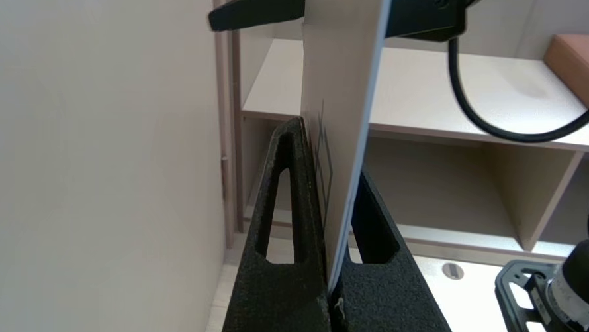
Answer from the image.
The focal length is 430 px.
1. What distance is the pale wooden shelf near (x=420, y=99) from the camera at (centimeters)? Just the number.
109.8
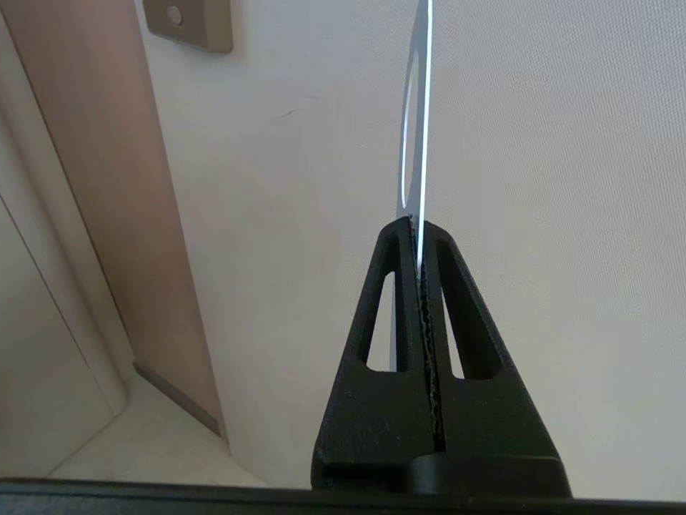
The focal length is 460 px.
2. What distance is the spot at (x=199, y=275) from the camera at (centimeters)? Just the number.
59.0
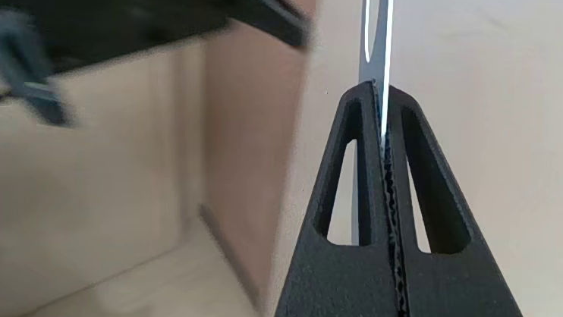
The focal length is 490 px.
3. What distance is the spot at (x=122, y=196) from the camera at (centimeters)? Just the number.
90.6
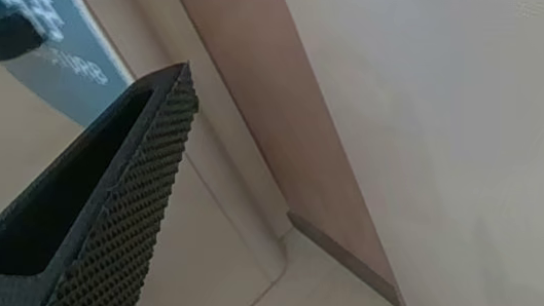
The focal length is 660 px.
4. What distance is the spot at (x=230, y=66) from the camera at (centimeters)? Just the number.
81.5
